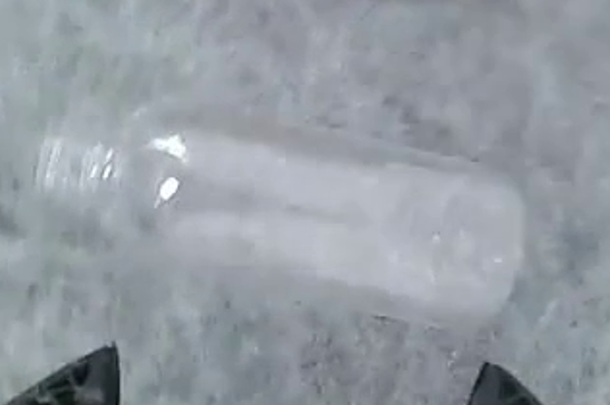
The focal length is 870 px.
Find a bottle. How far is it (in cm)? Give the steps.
Pixel: (375, 228)
Edge pixels: (9, 162), (521, 252)
Apparent size = √((521 − 9)² + (252 − 162)²) = 520 px
Actual size ≈ 14.3 cm
Distance from the camera = focal length × actual size / apparent size = 870 × 14.3 / 520 = 23.9 cm
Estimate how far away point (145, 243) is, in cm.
22.3
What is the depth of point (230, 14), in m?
0.23
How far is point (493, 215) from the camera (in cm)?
24.5
